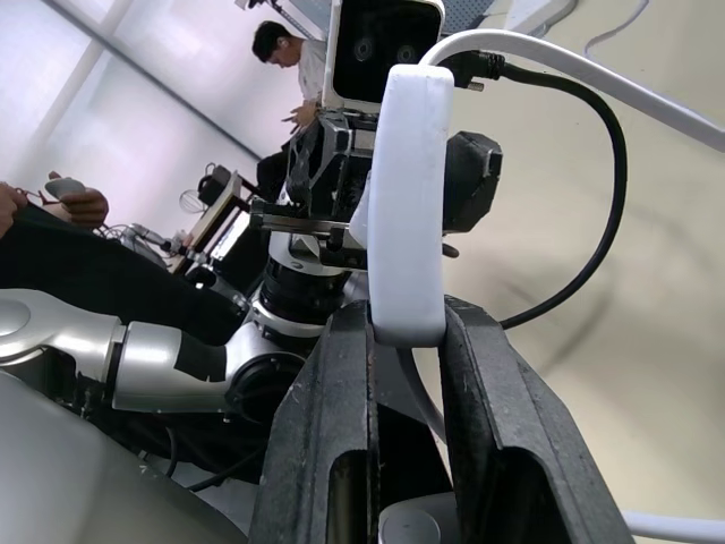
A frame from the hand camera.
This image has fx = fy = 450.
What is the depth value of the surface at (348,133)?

16.0 centimeters.

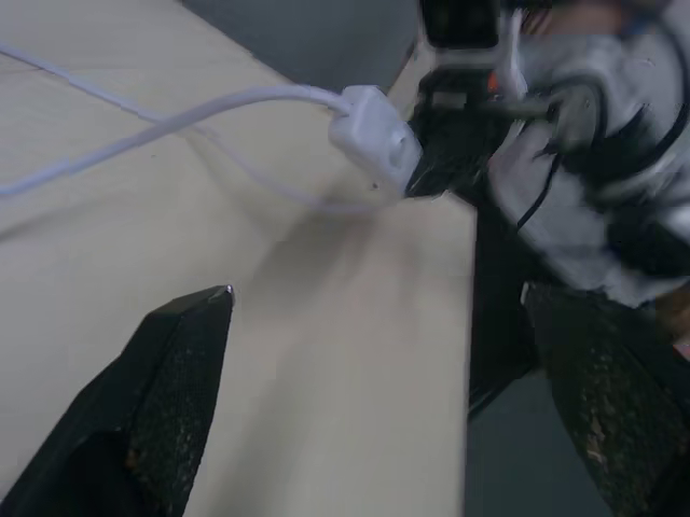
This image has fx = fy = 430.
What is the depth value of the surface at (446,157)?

20.1 centimeters.

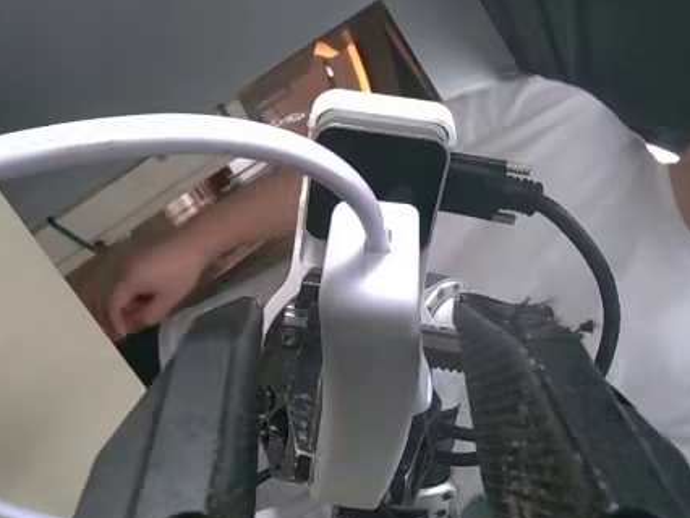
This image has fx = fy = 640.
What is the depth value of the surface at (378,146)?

18.0 centimeters.

